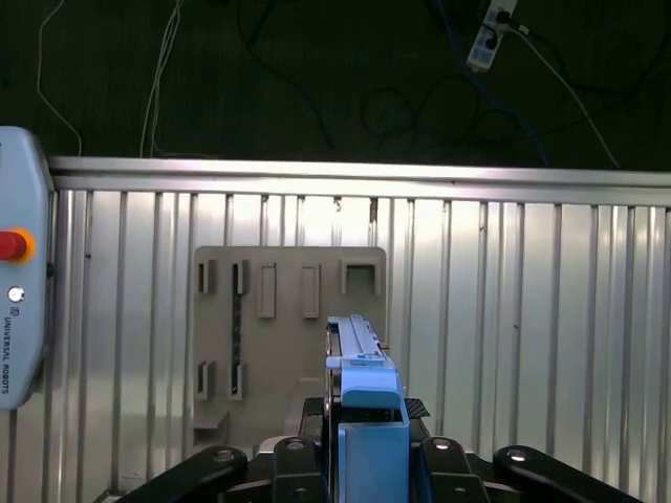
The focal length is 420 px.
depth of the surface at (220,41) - 1314mm
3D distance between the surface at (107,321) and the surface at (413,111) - 1096mm
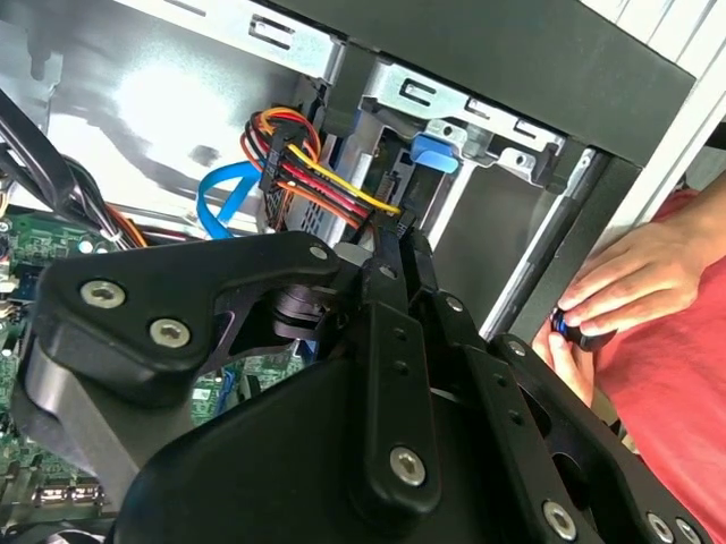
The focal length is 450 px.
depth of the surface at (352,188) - 168mm
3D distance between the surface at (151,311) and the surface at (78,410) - 18mm
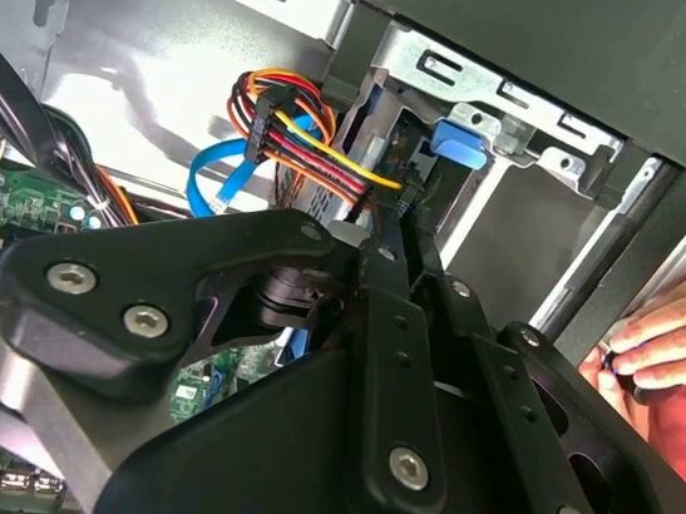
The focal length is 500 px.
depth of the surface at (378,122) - 162mm
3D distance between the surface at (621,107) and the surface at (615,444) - 93mm
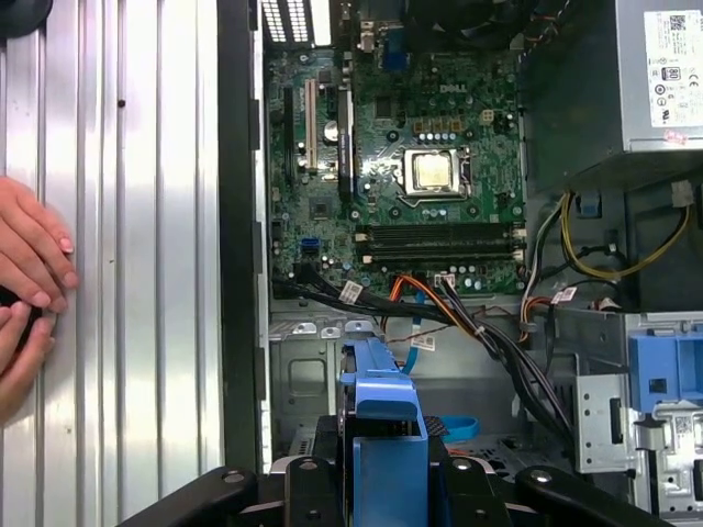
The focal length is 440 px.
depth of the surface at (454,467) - 115mm
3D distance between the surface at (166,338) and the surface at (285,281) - 139mm
